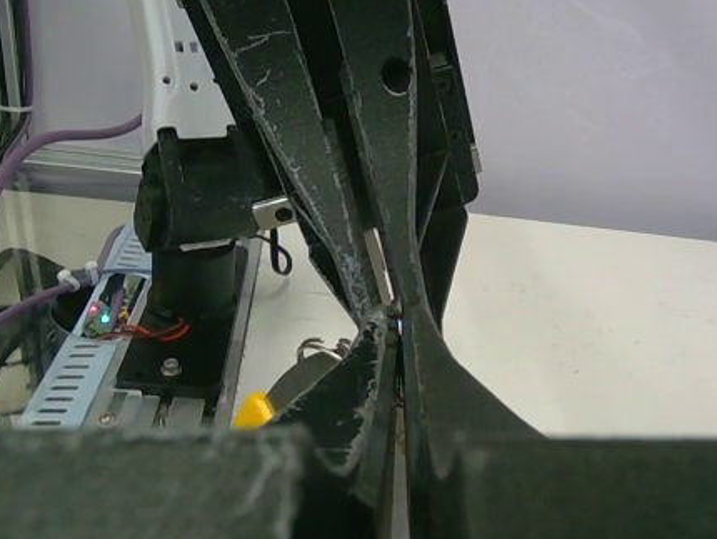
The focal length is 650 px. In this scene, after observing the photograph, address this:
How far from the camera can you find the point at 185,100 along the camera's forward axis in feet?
1.47

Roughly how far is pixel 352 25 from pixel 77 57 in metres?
0.68

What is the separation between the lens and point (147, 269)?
0.58m

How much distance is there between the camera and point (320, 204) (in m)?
0.16

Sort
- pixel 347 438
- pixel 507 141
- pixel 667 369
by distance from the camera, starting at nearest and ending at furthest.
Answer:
pixel 347 438, pixel 667 369, pixel 507 141

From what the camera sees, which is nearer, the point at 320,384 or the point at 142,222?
the point at 320,384

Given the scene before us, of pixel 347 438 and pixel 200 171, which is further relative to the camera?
pixel 200 171

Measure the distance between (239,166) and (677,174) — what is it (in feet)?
2.06

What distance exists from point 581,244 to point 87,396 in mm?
547

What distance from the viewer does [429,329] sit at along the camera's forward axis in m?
0.13

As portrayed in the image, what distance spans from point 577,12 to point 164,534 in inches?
31.27

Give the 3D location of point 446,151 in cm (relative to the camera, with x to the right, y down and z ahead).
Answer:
(2.7, -3.7, 19.9)

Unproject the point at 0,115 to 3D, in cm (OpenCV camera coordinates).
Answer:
(-39.3, -17.0, 73.6)

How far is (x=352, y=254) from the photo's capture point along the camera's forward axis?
0.16 meters

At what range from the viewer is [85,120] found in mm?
772

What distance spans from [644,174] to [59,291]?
692 mm

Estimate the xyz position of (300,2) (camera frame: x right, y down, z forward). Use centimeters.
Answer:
(-1.5, -6.9, 16.6)

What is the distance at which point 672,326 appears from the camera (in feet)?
2.02

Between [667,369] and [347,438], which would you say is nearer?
[347,438]

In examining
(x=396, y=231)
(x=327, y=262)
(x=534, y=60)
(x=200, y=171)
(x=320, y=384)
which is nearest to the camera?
(x=320, y=384)

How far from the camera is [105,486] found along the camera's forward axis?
34 mm

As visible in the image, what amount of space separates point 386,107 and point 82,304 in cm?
44.6

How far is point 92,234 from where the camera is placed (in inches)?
27.68
